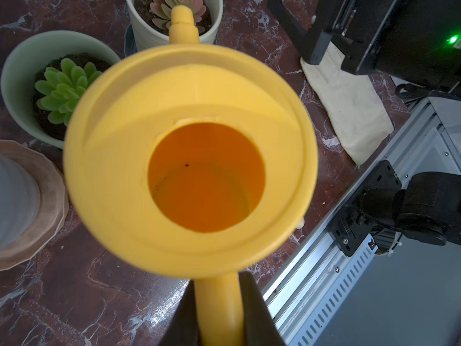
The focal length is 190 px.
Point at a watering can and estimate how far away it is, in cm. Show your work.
Position in the image: (126, 149)
Opposite edges: (103, 73), (278, 246)
Apparent size = sqrt((278 - 103)**2 + (246 - 73)**2) = 246 px
Real size ~ 7.1 cm
Depth = focal length * real size / apparent size = 190 * 7.1 / 246 = 5.5 cm
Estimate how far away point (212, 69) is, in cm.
6.6
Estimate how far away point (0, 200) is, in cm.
15.9
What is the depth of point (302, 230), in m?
0.347
